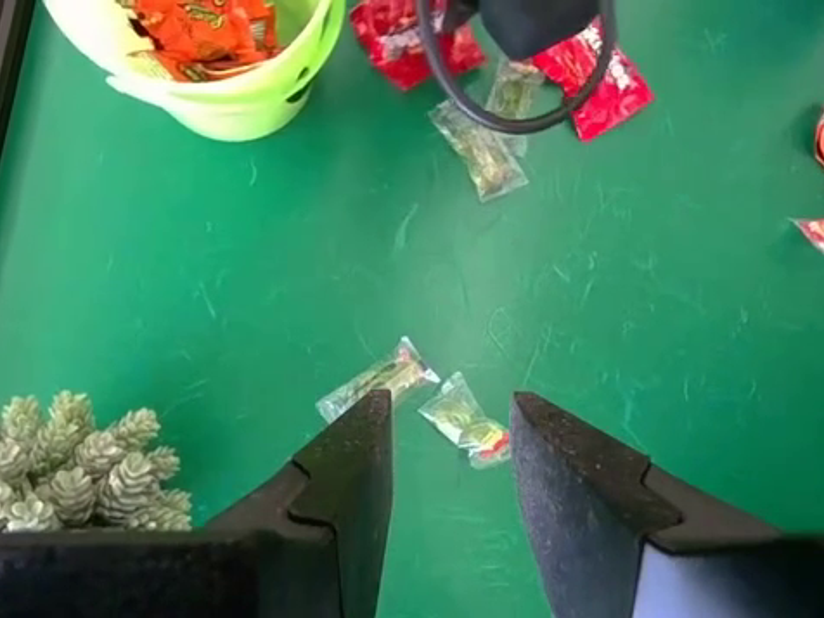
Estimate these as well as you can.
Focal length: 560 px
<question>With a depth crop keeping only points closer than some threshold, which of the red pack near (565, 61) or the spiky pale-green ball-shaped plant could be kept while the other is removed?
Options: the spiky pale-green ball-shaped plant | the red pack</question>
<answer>the spiky pale-green ball-shaped plant</answer>
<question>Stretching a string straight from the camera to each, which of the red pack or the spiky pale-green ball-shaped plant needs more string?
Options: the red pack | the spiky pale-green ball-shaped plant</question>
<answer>the red pack</answer>
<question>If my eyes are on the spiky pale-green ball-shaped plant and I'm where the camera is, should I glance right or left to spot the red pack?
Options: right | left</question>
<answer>right</answer>
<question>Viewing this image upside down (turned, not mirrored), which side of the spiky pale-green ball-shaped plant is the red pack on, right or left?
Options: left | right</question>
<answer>left</answer>
